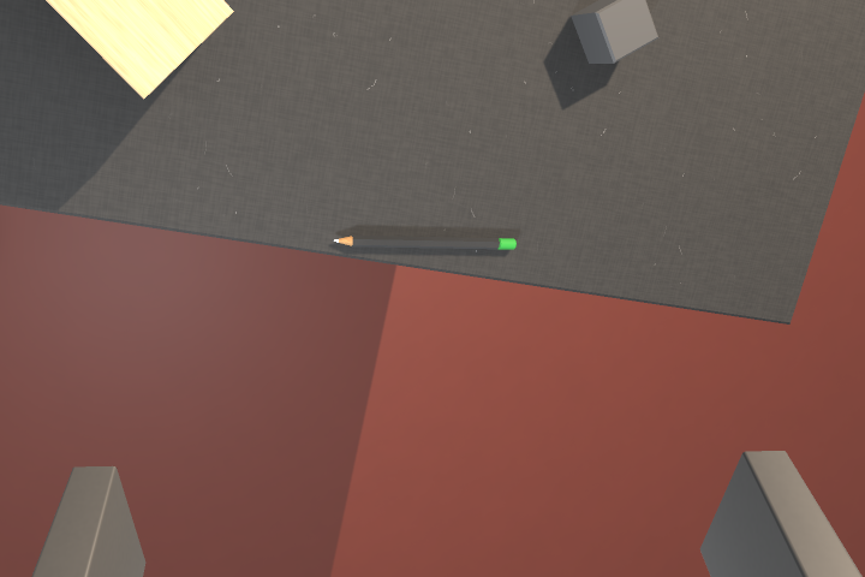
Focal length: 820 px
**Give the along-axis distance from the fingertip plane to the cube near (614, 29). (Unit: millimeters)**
Roughly 393 millimeters.

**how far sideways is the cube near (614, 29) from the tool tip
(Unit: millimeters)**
Close to 148 millimeters right.

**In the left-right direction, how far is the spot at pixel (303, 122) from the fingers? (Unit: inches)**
About 1.3 inches left.

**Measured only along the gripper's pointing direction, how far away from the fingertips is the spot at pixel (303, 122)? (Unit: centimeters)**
Looks like 36.6 centimeters.

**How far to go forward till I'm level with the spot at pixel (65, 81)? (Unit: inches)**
Looks like 13.8 inches.

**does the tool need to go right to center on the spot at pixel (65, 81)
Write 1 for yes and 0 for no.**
0

